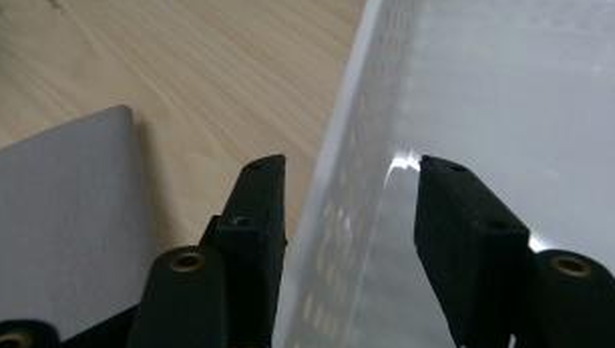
In this image, the depth of the cloth @ (13, 208) is roughly 0.20 m.
Judging by eye, point (467, 268) is 0.07 m from the camera.
Of point (29, 43) and point (487, 318), the one nearer the lens is point (487, 318).
